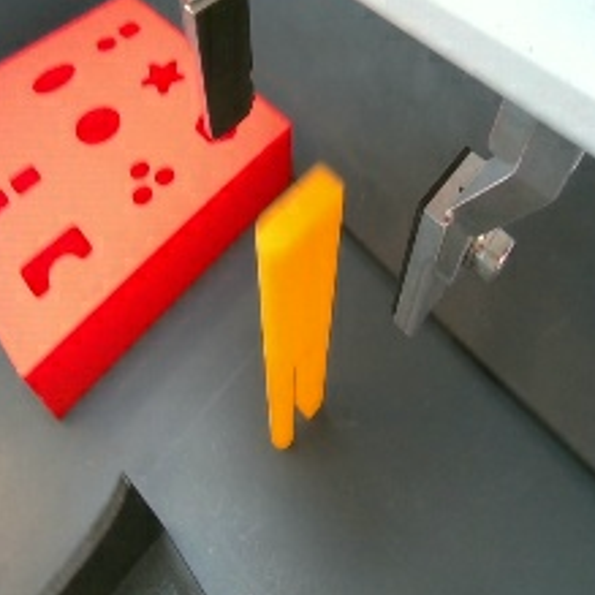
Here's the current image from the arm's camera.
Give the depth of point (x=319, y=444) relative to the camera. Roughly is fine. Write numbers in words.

twenty-eight centimetres

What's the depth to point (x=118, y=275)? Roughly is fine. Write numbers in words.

twenty-seven centimetres

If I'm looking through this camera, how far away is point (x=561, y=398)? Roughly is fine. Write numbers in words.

twenty-seven centimetres

